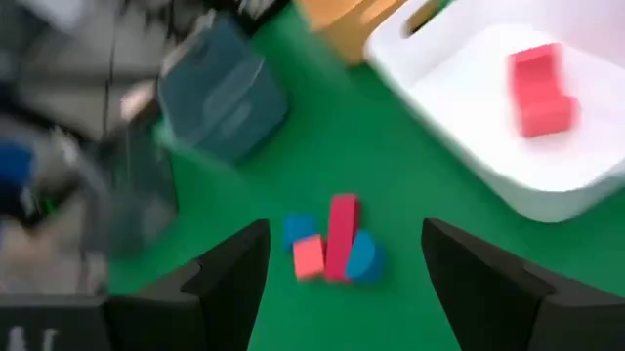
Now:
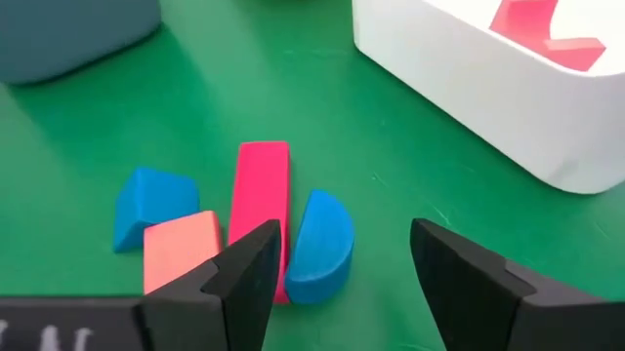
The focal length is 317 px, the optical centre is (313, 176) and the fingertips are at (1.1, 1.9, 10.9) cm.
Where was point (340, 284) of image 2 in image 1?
[378, 274]
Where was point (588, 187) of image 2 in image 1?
[547, 219]
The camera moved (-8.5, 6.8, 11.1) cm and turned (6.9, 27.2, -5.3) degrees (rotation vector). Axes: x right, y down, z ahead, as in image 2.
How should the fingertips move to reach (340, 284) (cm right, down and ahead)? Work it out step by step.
Match in image 1: (378, 274)
Lens distortion: small
With the camera's turn undone = (378, 274) rotated by (-6.9, -27.2, 5.3) degrees = (212, 320)
Disparity in x = 212 - 340 = -128 px
Pixels from centre = 212 - 313 = -101 px
Depth = (focal length · move right - pixels from centre · move ahead) / disparity = (317 · (-8.5) - (-101) · 11.1) / (-128) = (-2694.5 - (-1121.1)) / (-128) = -1573.4 / (-128) = 12.3 cm
Right of the camera = (x - centre x) · depth / focal length = (340 - 313) · 12.3 / 317 = 1.0 cm
Down from the camera = (y - centre y) · depth / focal length = (284 - 176) · 12.3 / 317 = 4.2 cm
Offset = (right, down, depth) - fingertips = (1.0, 4.2, 12.3) - (1.1, 1.9, 10.9) = (-0.1, 2.3, 1.4) cm
Between the fingers? no
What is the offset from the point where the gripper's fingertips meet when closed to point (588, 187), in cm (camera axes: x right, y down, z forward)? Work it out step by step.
Match in image 1: (547, 219)
Lens distortion: small
With the camera's turn undone = (547, 219) rotated by (-6.9, -27.2, 5.3) degrees = (362, 259)
Disparity in x = 362 - 588 = -226 px
Pixels from centre = 362 - 313 = 49 px
Depth = (focal length · move right - pixels from centre · move ahead) / disparity = (317 · (-8.5) - 49 · 11.1) / (-226) = (-2694.5 - 543.9) / (-226) = -3238.4 / (-226) = 14.3 cm
Right of the camera ≈ 12.6 cm
Down from the camera ≈ 0.5 cm
Offset = (right, down, depth) - fingertips = (12.6, 0.5, 14.3) - (1.1, 1.9, 10.9) = (11.5, -1.4, 3.4) cm
Between the fingers? no
